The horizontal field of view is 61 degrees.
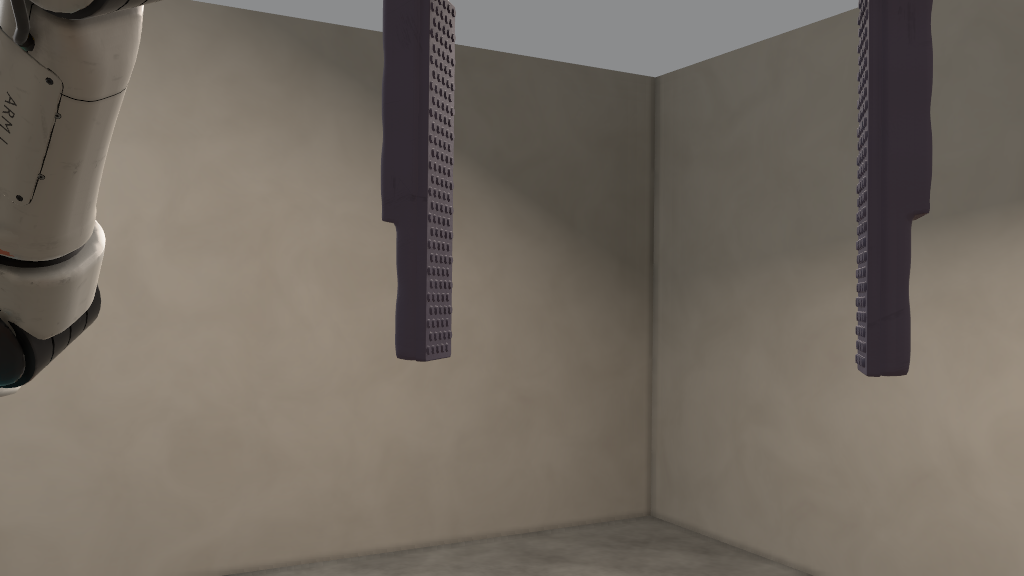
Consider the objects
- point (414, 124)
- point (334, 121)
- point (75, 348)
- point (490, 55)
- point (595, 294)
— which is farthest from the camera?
point (595, 294)

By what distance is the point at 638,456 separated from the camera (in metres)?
4.670

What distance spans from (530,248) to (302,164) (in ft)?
3.961

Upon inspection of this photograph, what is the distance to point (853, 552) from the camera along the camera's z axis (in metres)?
3.539

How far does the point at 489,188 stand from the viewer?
4236 mm

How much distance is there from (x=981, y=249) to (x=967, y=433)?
665 millimetres

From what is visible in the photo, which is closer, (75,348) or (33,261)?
(33,261)

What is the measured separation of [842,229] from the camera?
361.2 centimetres

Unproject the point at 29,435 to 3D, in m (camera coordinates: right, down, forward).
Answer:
(-1.840, 0.562, 3.286)

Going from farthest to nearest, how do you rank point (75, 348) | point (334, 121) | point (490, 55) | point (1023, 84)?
point (490, 55) > point (334, 121) > point (75, 348) > point (1023, 84)

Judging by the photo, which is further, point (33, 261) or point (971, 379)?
point (971, 379)

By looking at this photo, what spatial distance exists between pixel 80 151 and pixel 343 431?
3.496m

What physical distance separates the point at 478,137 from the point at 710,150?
1.169 meters

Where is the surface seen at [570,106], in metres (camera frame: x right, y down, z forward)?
(0.303, -0.940, 4.464)

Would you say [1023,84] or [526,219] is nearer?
[1023,84]

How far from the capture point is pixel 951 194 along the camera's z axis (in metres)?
3.182

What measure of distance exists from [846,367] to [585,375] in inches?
53.98

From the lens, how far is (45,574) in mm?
3311

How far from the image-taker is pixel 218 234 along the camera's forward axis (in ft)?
11.877

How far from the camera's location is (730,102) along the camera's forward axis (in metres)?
4.211

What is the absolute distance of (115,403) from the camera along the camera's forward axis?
3.430 meters

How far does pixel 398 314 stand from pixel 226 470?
11.936 feet

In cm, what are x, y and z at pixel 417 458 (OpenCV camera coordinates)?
(-44.4, 80.1, 405.1)
